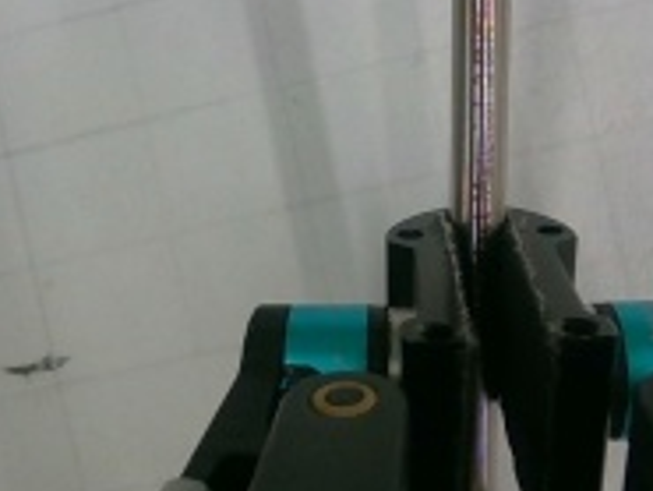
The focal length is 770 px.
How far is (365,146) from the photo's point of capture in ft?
0.402

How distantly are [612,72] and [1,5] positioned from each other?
0.100m

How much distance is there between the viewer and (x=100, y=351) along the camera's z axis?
0.129 meters

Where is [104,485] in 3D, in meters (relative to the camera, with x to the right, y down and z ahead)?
(-0.036, 0.039, 0.129)

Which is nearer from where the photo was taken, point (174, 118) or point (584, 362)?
point (584, 362)

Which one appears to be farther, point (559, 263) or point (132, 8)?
point (132, 8)

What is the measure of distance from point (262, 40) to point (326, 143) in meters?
0.020

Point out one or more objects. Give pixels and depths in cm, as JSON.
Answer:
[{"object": "thin metal shaft", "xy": [481, 37], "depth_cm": 9.8}]

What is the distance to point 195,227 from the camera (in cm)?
12.7

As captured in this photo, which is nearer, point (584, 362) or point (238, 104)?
point (584, 362)

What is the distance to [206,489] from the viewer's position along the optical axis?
0.069 m

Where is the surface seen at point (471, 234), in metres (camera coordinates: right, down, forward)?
(0.019, -0.001, 0.100)

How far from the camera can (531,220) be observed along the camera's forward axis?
96mm

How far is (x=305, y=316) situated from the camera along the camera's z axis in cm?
8.6

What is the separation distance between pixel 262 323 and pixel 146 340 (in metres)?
0.047

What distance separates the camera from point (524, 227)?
9.4cm

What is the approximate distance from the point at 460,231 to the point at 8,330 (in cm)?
7.8

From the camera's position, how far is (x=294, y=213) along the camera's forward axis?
0.407ft
